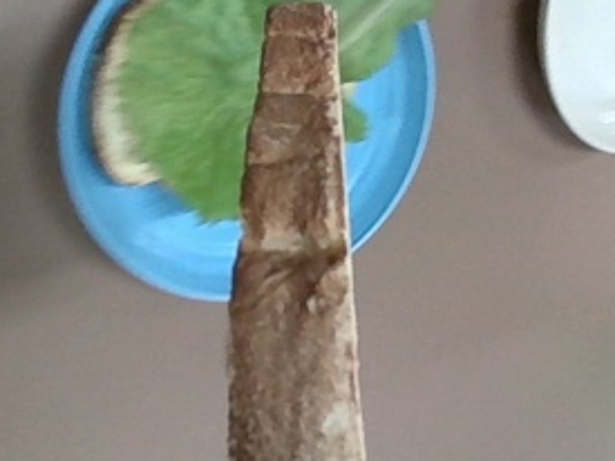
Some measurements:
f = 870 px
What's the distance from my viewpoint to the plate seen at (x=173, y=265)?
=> 17.6 inches.
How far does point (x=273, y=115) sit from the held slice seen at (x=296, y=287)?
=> 1.6 inches.
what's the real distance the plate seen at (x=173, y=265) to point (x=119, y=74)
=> 4.1 inches.
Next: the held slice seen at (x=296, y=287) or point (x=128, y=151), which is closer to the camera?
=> The held slice seen at (x=296, y=287).
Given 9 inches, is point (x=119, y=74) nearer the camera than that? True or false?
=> False.
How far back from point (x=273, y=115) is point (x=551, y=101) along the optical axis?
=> 15.5 inches.
